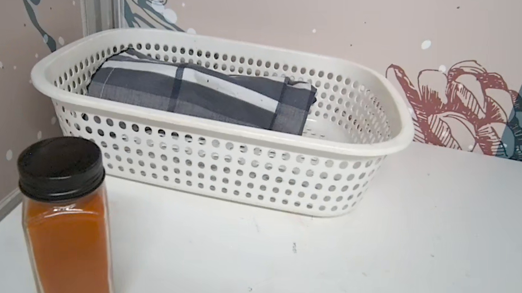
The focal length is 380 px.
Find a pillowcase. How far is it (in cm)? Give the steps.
Pixel: (200, 95)
Endpoints: (97, 70), (310, 110)
Span in pixels = √((310 − 97)² + (110 − 70)²) = 217 px
Real span ≈ 23.9 cm
Distance = focal length × real span ÷ span in pixels = 380 × 23.9 ÷ 217 = 41.9 cm
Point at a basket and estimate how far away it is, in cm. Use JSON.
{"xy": [225, 173], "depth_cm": 33.2}
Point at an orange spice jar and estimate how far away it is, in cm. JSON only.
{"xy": [68, 237], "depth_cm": 20.3}
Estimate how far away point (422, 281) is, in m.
0.300
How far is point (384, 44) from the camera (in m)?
0.482
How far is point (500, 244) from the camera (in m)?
0.350
